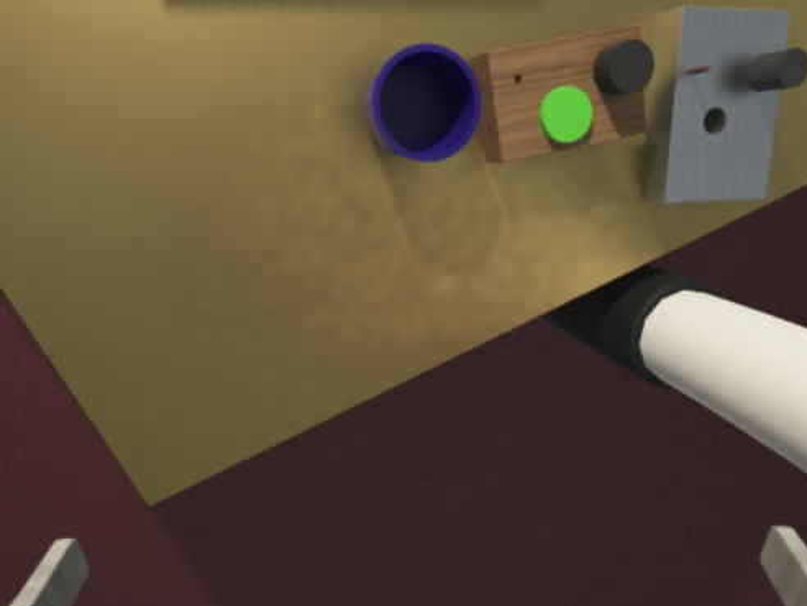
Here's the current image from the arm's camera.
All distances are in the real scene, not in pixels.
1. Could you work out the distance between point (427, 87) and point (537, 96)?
about 71 millimetres
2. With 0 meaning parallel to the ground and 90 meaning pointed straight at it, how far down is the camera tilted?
about 72 degrees
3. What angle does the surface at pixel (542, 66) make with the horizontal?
about 0 degrees
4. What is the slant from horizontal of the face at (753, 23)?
about 0 degrees
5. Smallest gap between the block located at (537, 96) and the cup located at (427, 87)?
about 17 millimetres
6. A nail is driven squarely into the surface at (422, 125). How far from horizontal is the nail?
about 90 degrees
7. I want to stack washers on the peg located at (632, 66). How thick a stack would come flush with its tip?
about 21 millimetres
